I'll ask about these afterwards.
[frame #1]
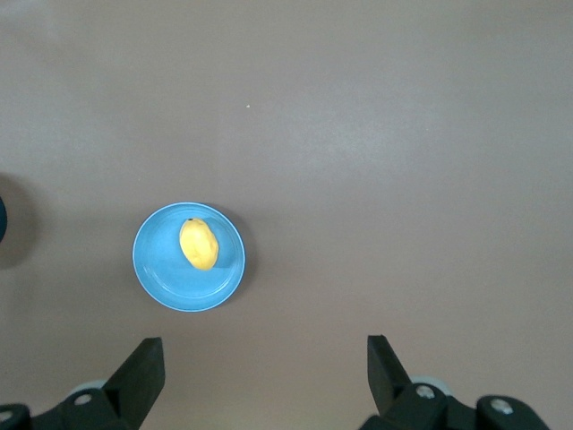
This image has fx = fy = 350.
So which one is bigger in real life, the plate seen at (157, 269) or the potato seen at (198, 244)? The plate.
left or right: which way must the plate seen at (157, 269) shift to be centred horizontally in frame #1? Right.
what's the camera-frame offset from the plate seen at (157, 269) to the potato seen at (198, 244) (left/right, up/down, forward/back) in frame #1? Right: 93 millimeters; up: 51 millimeters; back: 70 millimeters.
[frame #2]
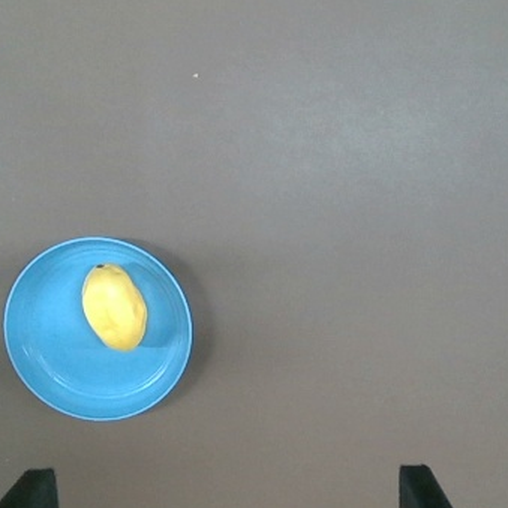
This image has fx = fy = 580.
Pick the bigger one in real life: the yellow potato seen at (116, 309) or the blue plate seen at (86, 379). The blue plate.
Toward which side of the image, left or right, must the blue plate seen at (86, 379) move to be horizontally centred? Right.
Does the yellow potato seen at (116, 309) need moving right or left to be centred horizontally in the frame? Right.
